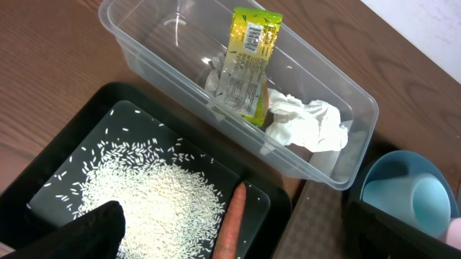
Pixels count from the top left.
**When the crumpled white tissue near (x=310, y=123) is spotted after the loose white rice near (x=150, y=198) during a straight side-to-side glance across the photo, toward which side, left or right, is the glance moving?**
right

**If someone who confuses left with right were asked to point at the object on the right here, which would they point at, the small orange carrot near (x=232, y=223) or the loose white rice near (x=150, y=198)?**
the loose white rice

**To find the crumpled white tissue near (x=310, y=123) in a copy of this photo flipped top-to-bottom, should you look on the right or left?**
right

